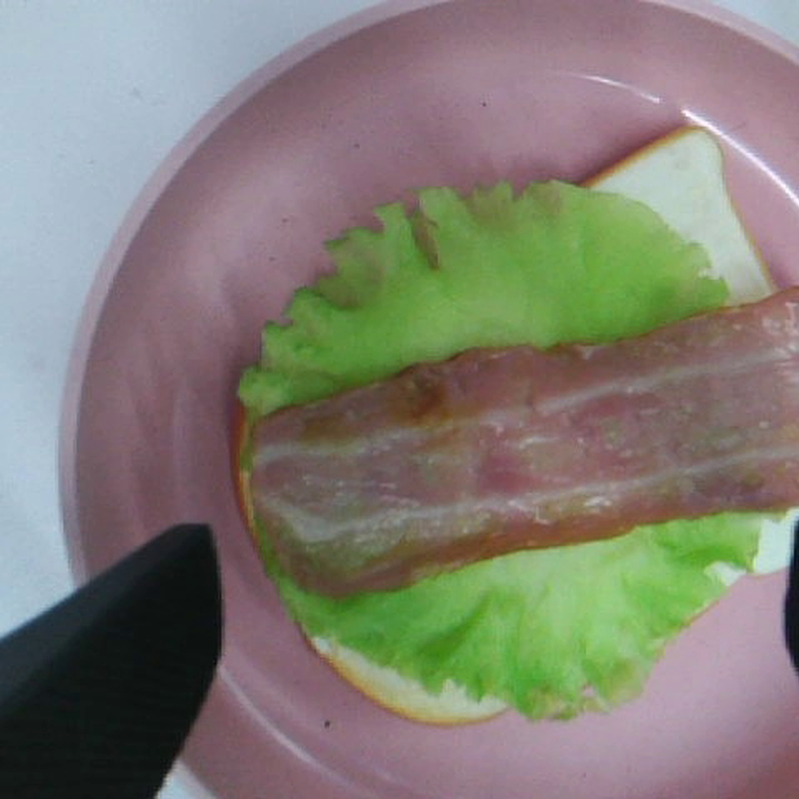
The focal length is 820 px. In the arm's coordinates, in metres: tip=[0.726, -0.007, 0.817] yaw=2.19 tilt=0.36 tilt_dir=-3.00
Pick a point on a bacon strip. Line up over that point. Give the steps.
Bacon strip: pixel (485, 453)
Spot straight below the gripper: (463, 517)
Offset right in the image ≈ 0.004 m
Offset up in the image ≈ 0.013 m
Image right, in the arm's axes = (cos(yaw), sin(yaw)) = (cos(2.19), sin(2.19)) = (-0.580, 0.814)
Image up, in the arm's axes = (-sin(yaw), cos(yaw)) = (-0.814, -0.580)
Move = offset right × image right + offset up × image up = 0.004 × (-0.580, 0.814) + 0.013 × (-0.814, -0.580) = (-0.013, -0.004) m
Target = tip + move = (0.726, -0.007) + (-0.013, -0.004) = (0.713, -0.011) m
Distance to move = √((-0.013)² + (-0.004)²) = 0.014 m
Lined up to begin with (within 0.02 m)? 0.014 < 0.02, so yes
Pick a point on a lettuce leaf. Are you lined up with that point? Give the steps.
Lettuce leaf: pixel (560, 631)
Spot straight below the gripper: (463, 517)
Offset right in the image ≈ 0.024 m
Offset up in the image ≈ -0.030 m
Image right, in the arm's axes = (cos(yaw), sin(yaw)) = (cos(2.19), sin(2.19)) = (-0.580, 0.814)
Image up, in the arm's axes = (-sin(yaw), cos(yaw)) = (-0.814, -0.580)
Move = offset right × image right + offset up × image up = 0.024 × (-0.580, 0.814) + (-0.030) × (-0.814, -0.580) = (0.010, 0.037) m
Target = tip + move = (0.726, -0.007) + (0.010, 0.037) = (0.736, 0.030) m
Distance to move = √(0.010² + 0.037²) = 0.038 m
Lined up (within 0.02 m)? 0.038 ≥ 0.02, so no
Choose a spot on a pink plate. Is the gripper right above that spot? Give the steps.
Pink plate: pixel (460, 95)
Spot straight below the gripper: (463, 517)
Offset right in the image ≈ 0.002 m
Offset up in the image ≈ 0.089 m
Image right, in the arm's axes = (cos(yaw), sin(yaw)) = (cos(2.19), sin(2.19)) = (-0.580, 0.814)
Image up, in the arm's axes = (-sin(yaw), cos(yaw)) = (-0.814, -0.580)
Move = offset right × image right + offset up × image up = 0.002 × (-0.580, 0.814) + 0.089 × (-0.814, -0.580) = (-0.074, -0.050) m
Target = tip + move = (0.726, -0.007) + (-0.074, -0.050) = (0.652, -0.057) m
Distance to move = √((-0.074)² + (-0.050)²) = 0.089 m
Lined up (within 0.02 m)? 0.089 ≥ 0.02, so no
